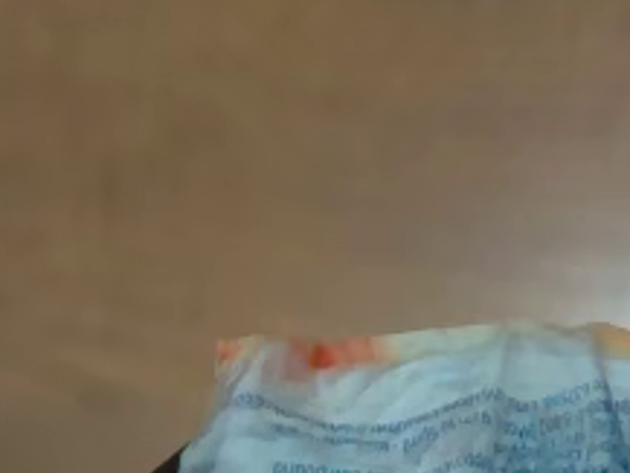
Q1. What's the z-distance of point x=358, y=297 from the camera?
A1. 28.7 centimeters

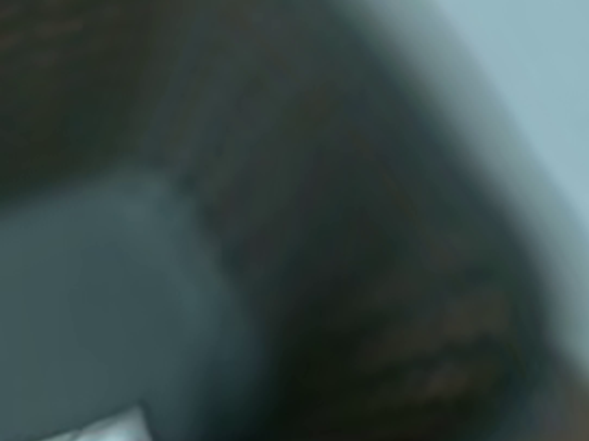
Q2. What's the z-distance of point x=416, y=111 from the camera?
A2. 36.5 centimeters

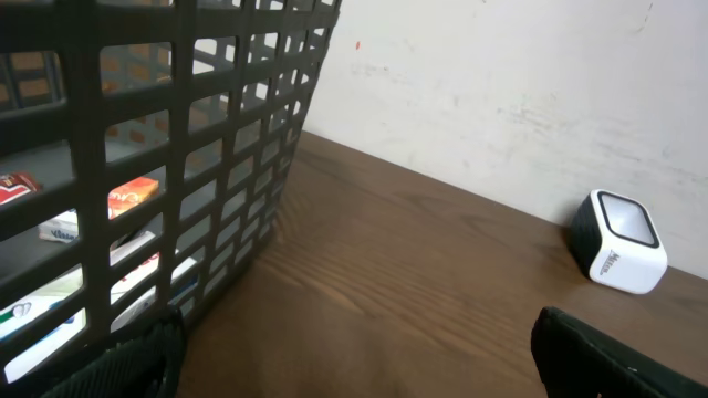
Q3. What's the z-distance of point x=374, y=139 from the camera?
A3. 62.1 centimeters

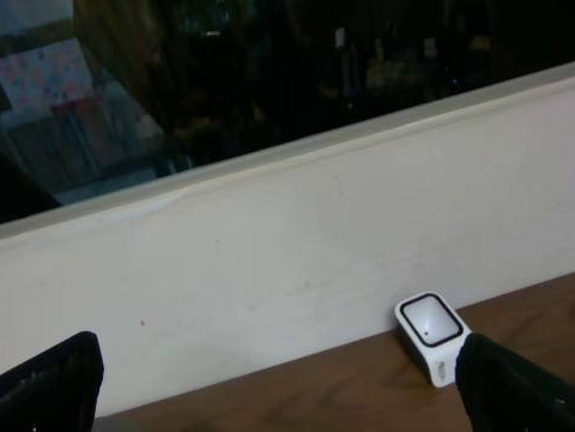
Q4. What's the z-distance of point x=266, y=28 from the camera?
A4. 52.8 centimeters

